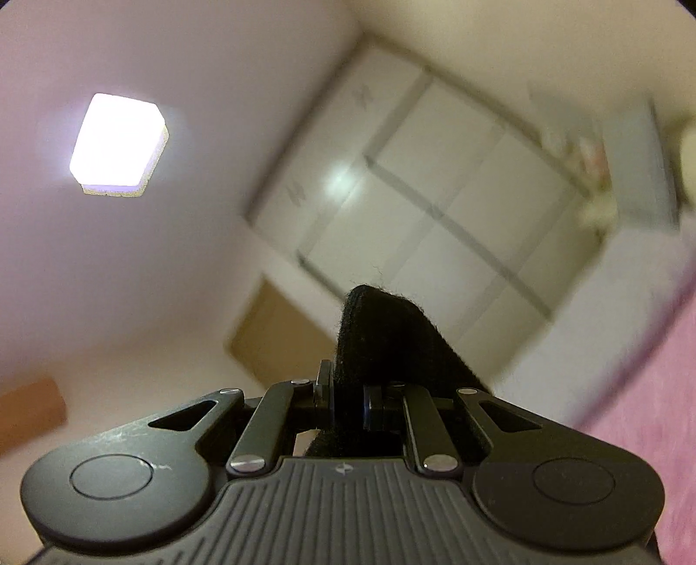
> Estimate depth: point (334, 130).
2.17 m.
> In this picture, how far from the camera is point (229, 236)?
2.51 m.
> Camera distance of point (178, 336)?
2.64 m.
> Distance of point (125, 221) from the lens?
1.60 m.
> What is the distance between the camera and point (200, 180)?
1.90 m.
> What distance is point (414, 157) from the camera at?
2.03 m.
